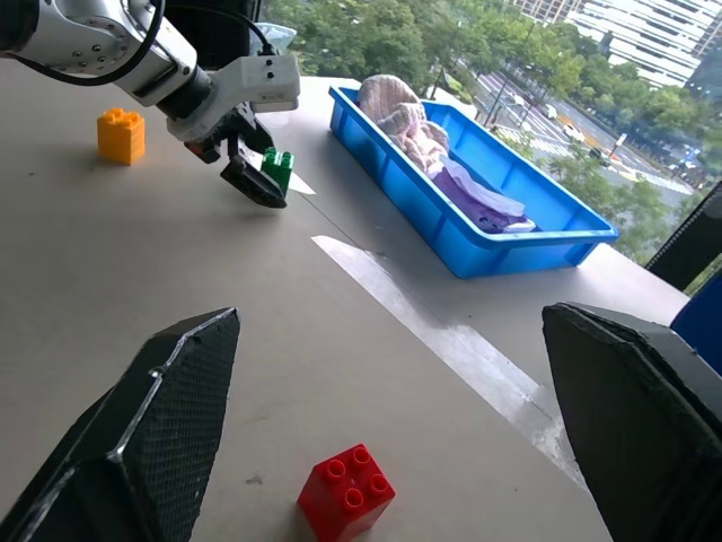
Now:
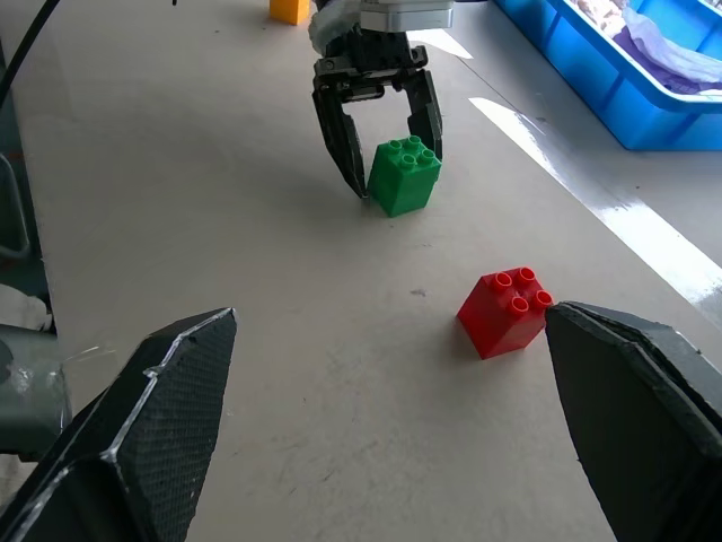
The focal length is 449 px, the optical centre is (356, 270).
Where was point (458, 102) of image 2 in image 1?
[301, 241]
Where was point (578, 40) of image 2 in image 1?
[405, 179]
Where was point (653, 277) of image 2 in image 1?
[489, 413]
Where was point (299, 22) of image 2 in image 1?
[133, 162]
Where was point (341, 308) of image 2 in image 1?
hidden
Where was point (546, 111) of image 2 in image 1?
[385, 244]
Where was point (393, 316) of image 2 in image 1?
[223, 520]
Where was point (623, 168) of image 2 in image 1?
[455, 297]
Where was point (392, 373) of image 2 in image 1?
out of view
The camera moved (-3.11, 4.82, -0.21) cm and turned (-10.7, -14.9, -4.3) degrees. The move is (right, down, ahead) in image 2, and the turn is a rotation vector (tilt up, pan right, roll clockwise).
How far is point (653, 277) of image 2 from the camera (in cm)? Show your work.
Match in image 1: (489, 413)
Lens distortion: small
With the camera's turn undone = (489, 413) rotated by (10.7, 14.9, 4.3) degrees = (611, 350)
Disparity in y = 350 − 277 = 73 px
Pixels from centre = 350 − 270 = 80 px
Depth = (focal length × move down − pixels from centre × move ahead) ÷ disparity = (449 × 4.82 − 80 × (-0.21)) ÷ 73 = (2164.18 − (-16.8)) ÷ 73 = 2180.98 ÷ 73 = 29.9 cm
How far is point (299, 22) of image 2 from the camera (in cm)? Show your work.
Match in image 1: (133, 162)
Lens distortion: small
With the camera's turn undone = (133, 162) rotated by (10.7, 14.9, 4.3) degrees = (267, 70)
Disparity in y = 70 − 22 = 48 px
Pixels from centre = 70 − 270 = -200 px
Depth = (focal length × move down − pixels from centre × move ahead) ÷ disparity = (449 × 4.82 − (-200) × (-0.21)) ÷ 48 = (2164.18 − 42) ÷ 48 = 2122.18 ÷ 48 = 44.2 cm
